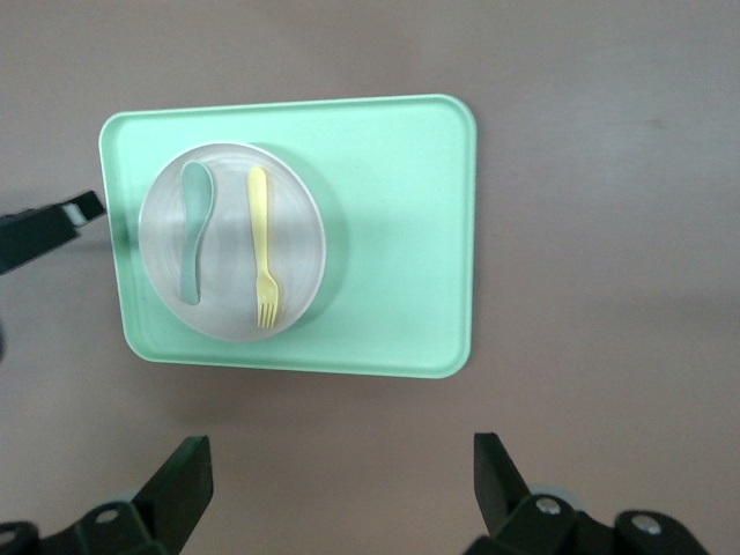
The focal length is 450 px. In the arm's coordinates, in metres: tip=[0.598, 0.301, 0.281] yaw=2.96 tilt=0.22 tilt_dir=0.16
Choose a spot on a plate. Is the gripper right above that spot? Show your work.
Plate: at (295, 249)
Where the gripper would land: (418, 286)
Gap right in the picture ≈ -0.123 m
Gap up in the picture ≈ 0.035 m
Picture right, in the arm's axes = (cos(yaw), sin(yaw)) = (cos(2.96), sin(2.96)) = (-0.984, 0.181)
Picture up, in the arm's axes = (-sin(yaw), cos(yaw)) = (-0.181, -0.984)
Move = gap right × picture right + gap up × picture up = -0.123 × (-0.984, 0.181) + 0.035 × (-0.181, -0.984) = (0.115, -0.057) m
New position = tip + move = (0.598, 0.301) + (0.115, -0.057) = (0.713, 0.244) m
Length of the move = √(0.115² + (-0.057)²) = 0.128 m
Lined up (within 0.02 m)? 0.128 ≥ 0.02, so no
